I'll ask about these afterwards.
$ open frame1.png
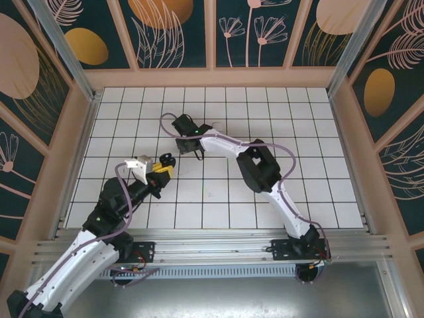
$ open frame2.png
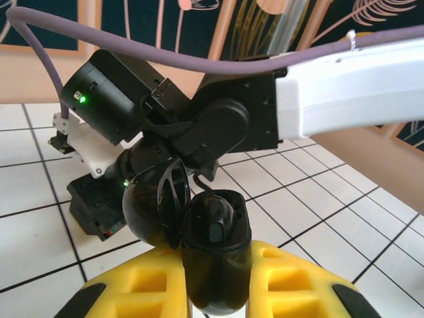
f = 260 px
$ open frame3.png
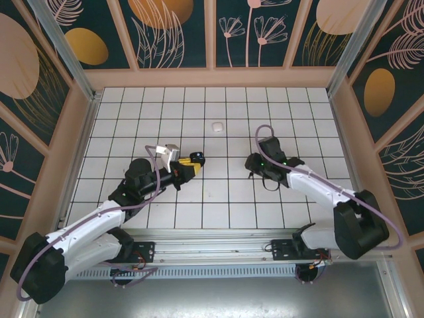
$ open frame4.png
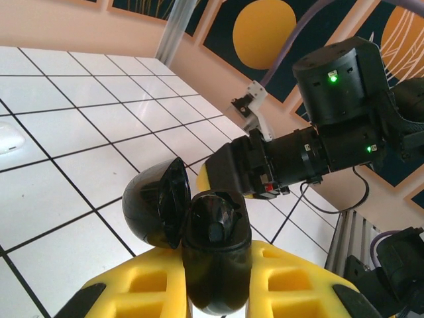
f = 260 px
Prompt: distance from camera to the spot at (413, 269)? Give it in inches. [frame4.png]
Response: Measured from the camera, the spot at (413, 269) is 13.5 inches away.

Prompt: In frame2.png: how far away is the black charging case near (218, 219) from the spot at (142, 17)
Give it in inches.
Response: The spot at (142, 17) and the black charging case near (218, 219) are 24.8 inches apart.

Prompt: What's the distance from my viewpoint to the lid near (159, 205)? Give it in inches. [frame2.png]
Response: The estimated depth of the lid near (159, 205) from the camera is 2.8 inches.

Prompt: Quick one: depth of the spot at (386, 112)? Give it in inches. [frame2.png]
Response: The spot at (386, 112) sits 7.2 inches from the camera.

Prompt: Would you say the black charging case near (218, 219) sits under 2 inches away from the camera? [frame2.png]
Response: no

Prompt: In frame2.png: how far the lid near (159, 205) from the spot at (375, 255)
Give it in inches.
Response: As the crow flies, the lid near (159, 205) to the spot at (375, 255) is 20.1 inches.

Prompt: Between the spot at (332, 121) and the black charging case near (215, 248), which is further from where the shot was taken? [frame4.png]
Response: Of the black charging case near (215, 248) and the spot at (332, 121), the more distant from the viewpoint is the spot at (332, 121).

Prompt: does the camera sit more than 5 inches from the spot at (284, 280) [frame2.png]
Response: no

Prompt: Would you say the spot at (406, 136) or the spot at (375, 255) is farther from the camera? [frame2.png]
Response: Measured from the camera, the farther of the spot at (406, 136) and the spot at (375, 255) is the spot at (406, 136).

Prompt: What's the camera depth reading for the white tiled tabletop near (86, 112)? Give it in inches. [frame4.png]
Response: The distance between the lens and the white tiled tabletop near (86, 112) is 18.3 inches.

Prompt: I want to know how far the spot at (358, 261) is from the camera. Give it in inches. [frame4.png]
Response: The spot at (358, 261) lies at roughly 20.0 inches from the camera.

